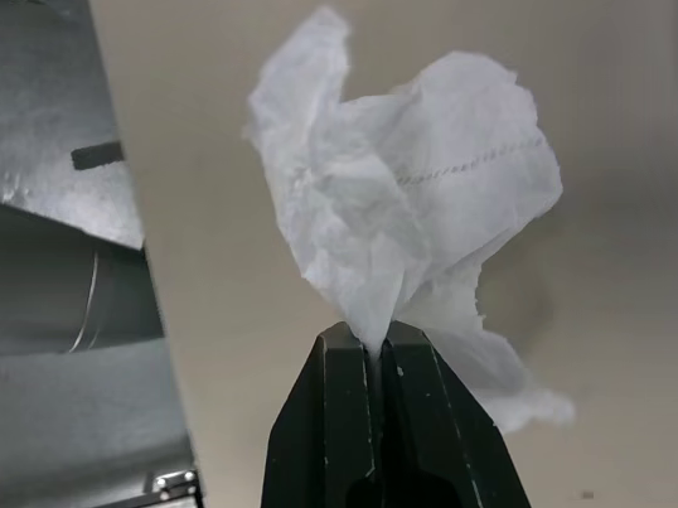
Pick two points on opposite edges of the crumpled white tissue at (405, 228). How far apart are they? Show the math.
Physical span ≈ 5.8 cm
Edge pixels: (299, 268), (558, 173)
Span in pixels = √((558 − 299)² + (268 − 173)²) = 276 px
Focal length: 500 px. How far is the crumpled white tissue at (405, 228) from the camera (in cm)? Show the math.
Depth = focal length × physical span / span in pixels = 500 × 5.8 / 276 = 10.5 cm
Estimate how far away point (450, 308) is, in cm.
10.4
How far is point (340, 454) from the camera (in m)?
0.062
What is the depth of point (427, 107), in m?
0.104
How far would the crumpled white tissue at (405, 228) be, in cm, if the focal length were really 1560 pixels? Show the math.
Depth = focal length × physical span / span in pixels = 1560 × 5.8 / 276 = 32.8 cm
